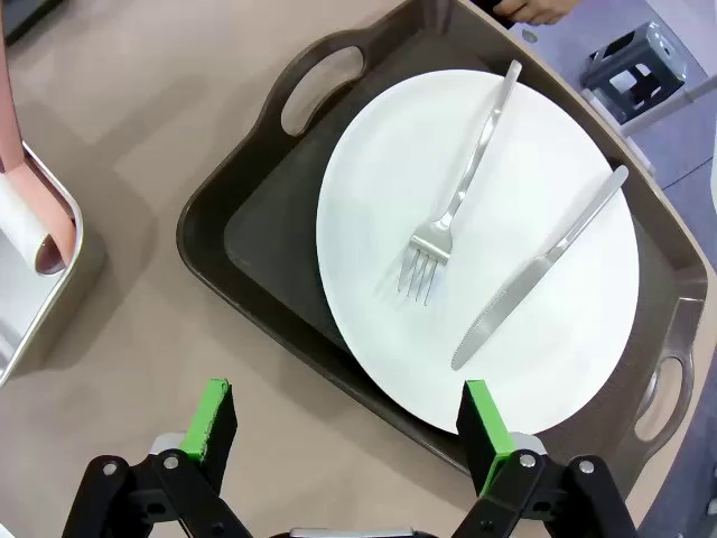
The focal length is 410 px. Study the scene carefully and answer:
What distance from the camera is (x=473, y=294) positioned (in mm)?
254

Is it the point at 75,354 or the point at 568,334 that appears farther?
the point at 568,334

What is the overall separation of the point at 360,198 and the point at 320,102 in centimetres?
8.0

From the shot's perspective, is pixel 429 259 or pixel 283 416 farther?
pixel 429 259

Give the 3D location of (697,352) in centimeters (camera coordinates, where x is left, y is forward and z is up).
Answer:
(-34.6, 31.0, -7.9)

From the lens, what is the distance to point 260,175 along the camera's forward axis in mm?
242

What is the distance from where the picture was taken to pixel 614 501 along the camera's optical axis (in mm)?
80

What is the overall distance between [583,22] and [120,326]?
2141 millimetres

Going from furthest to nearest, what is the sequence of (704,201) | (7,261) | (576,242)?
(704,201), (576,242), (7,261)

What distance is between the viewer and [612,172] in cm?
28.2

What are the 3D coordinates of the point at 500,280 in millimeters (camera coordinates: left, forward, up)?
(-92, 258, -4)

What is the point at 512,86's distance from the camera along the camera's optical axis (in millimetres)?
266

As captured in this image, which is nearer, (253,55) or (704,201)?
(253,55)

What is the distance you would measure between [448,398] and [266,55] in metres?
0.262

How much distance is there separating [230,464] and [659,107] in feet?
5.533

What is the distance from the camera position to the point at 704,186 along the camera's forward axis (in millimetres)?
1410

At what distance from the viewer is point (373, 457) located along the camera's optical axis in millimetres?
239

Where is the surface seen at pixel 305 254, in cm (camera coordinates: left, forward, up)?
(3.3, 24.5, 1.2)

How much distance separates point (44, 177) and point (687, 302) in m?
0.511

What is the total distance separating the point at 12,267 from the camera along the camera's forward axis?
20.4 centimetres

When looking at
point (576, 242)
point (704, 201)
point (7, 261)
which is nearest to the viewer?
point (7, 261)

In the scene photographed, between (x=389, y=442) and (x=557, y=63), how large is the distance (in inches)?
67.04

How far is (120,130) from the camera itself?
0.758 ft
